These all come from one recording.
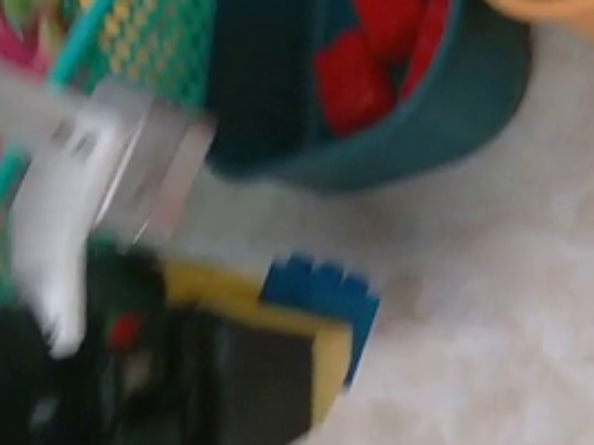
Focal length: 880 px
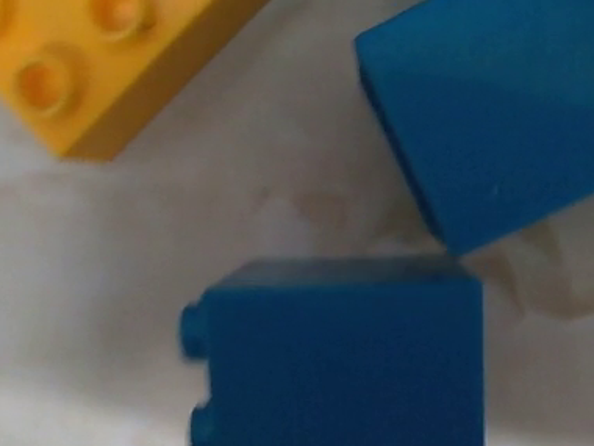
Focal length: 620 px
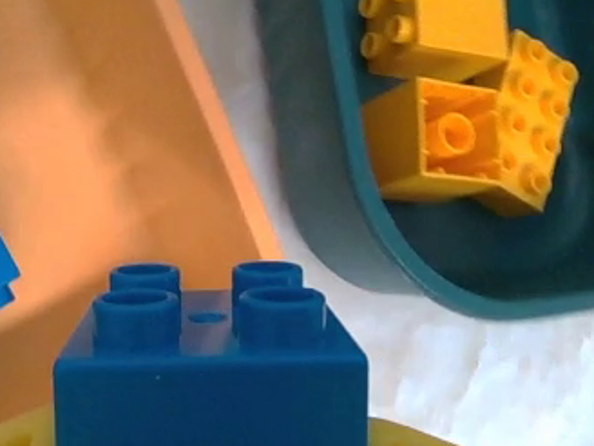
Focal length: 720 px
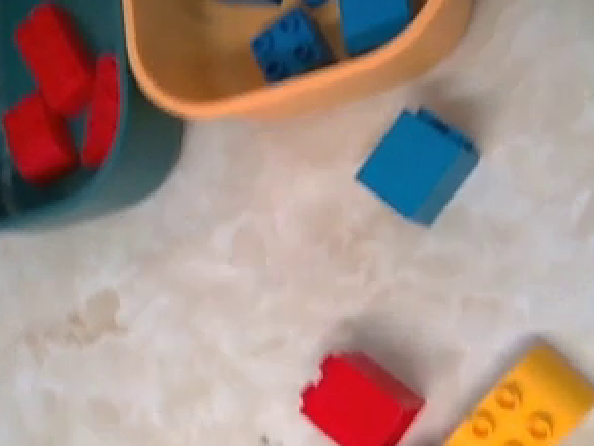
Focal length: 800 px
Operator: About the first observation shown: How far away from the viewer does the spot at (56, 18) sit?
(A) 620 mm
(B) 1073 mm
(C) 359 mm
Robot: A
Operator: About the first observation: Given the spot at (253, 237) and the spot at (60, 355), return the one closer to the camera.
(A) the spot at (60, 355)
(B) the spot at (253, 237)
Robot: A
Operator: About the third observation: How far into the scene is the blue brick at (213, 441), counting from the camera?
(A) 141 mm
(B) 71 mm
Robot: B
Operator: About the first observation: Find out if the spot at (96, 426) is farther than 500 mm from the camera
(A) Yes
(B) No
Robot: B
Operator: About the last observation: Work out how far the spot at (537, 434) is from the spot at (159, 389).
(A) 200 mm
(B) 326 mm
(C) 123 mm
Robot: A
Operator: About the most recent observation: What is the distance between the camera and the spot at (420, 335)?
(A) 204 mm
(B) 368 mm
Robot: B
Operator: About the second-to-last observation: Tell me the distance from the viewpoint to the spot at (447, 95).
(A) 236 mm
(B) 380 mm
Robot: A
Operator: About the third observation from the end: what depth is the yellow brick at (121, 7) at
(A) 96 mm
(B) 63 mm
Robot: A
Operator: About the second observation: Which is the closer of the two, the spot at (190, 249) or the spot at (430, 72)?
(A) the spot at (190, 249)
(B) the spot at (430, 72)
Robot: B
